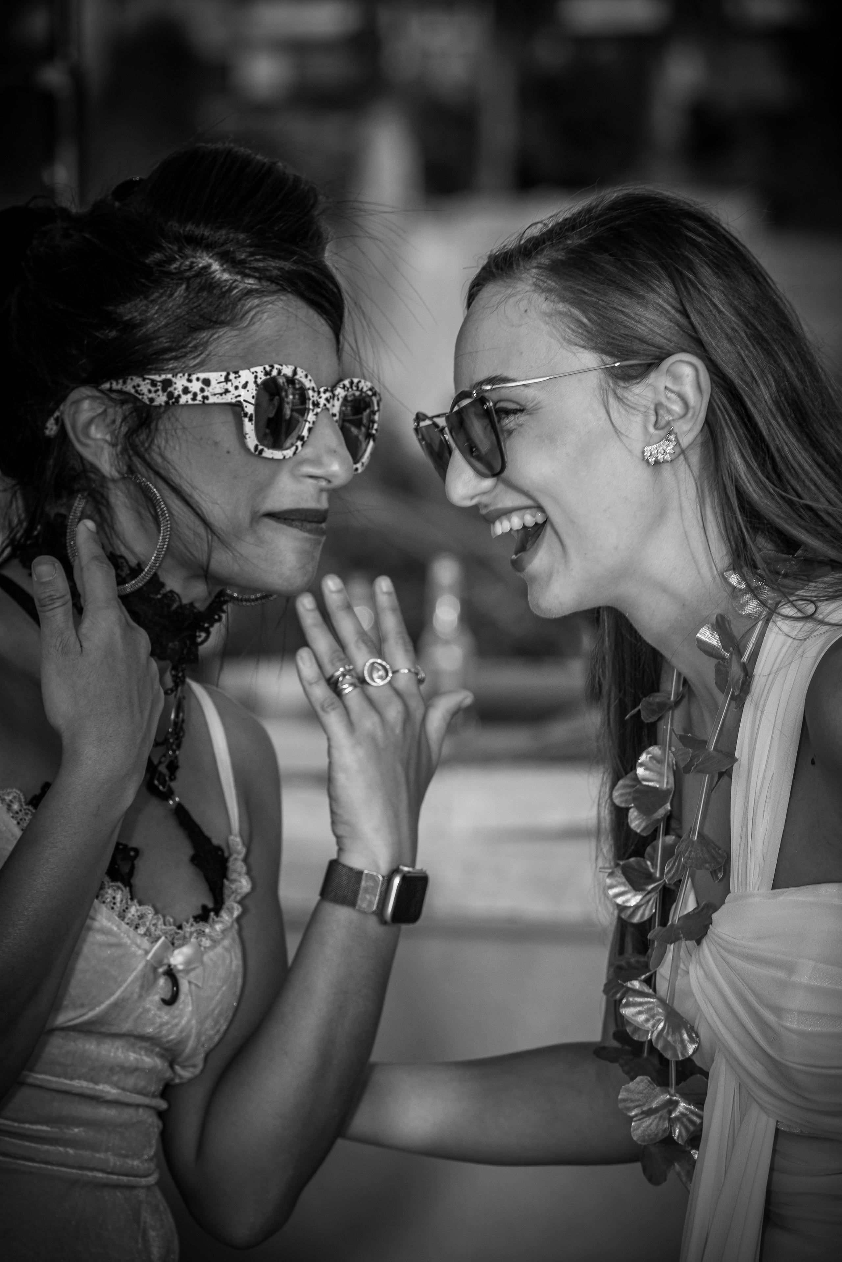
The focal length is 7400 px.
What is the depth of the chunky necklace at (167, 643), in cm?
420.0
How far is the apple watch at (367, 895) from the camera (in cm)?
420.0
